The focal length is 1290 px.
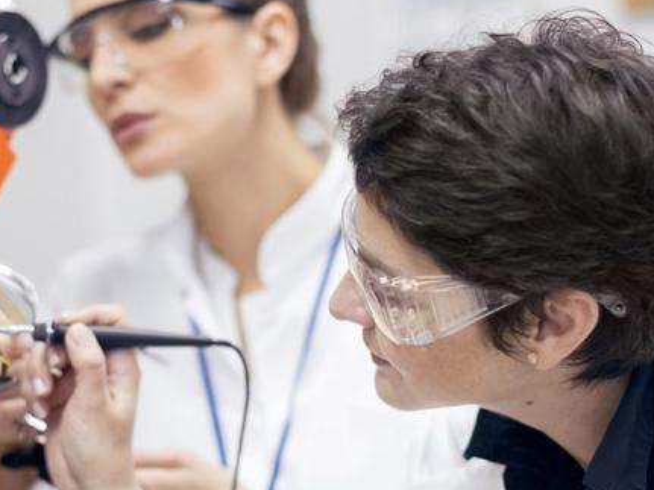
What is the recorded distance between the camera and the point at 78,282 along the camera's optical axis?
1898 millimetres

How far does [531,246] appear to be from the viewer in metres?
1.07

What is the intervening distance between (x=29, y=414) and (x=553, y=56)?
68cm

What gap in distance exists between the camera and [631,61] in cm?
111

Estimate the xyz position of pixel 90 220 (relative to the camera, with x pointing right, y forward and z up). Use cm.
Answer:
(-53, 286, 5)

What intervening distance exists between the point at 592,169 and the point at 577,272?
90 millimetres

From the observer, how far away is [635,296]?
1.12m

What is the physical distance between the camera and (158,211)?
283 centimetres

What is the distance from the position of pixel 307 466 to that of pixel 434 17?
1.09 m

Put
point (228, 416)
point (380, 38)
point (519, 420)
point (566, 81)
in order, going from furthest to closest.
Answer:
point (380, 38) > point (228, 416) > point (519, 420) > point (566, 81)

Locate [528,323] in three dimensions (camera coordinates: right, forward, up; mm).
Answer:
(172, 1126, -68)

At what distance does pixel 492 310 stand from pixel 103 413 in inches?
17.7

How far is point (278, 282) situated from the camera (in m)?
1.78

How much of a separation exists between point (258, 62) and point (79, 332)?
0.59m

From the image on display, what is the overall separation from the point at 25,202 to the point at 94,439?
60.2 inches

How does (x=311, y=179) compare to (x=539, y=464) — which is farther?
(x=311, y=179)

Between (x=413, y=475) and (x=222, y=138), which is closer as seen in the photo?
(x=413, y=475)

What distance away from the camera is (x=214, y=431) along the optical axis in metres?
1.71

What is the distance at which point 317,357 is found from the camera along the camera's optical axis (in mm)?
1693

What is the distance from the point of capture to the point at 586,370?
3.87 feet

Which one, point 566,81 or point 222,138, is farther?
point 222,138

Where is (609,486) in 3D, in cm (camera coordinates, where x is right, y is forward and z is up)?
(25, 117, -21)

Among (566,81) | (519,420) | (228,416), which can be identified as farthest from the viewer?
(228,416)
